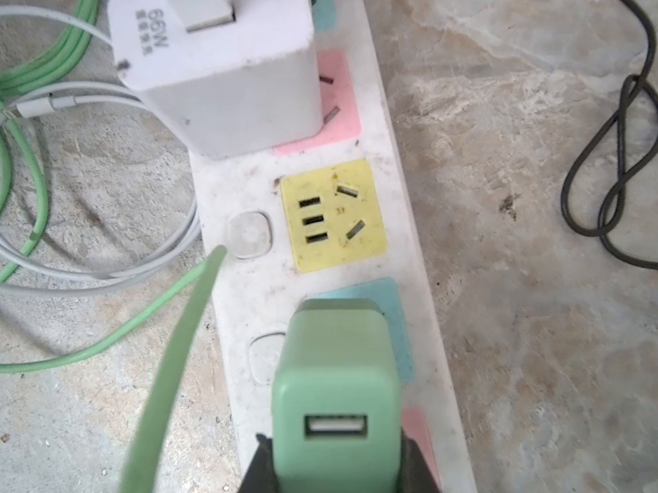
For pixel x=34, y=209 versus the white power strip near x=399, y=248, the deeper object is pixel x=34, y=209.
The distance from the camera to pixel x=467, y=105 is 7.0 in.
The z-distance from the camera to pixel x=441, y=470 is 5.4 in.
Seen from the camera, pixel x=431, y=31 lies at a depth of 7.2 in.
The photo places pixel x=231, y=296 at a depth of 5.8 in.
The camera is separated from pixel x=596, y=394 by 6.4 in.
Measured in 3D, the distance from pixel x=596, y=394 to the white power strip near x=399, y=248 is 4.0 in.
